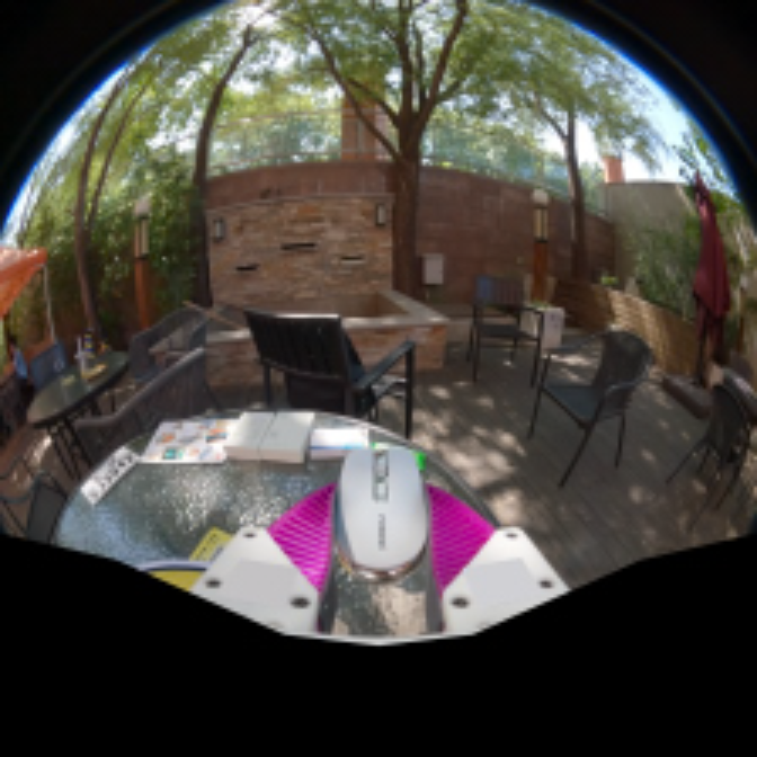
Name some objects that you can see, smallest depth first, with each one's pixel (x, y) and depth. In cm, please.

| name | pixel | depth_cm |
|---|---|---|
| yellow object | [184, 579] | 23.8 |
| yellow object | [214, 539] | 31.4 |
| round glass table | [157, 511] | 32.9 |
| white box | [285, 437] | 50.5 |
| white box | [248, 434] | 50.6 |
| black patio chair | [180, 390] | 77.2 |
| black patio chair | [319, 363] | 101.2 |
| black patio chair | [626, 363] | 117.9 |
| black patio chair | [153, 349] | 196.4 |
| black patio chair | [505, 295] | 264.0 |
| white box | [552, 315] | 305.1 |
| white box | [430, 261] | 421.3 |

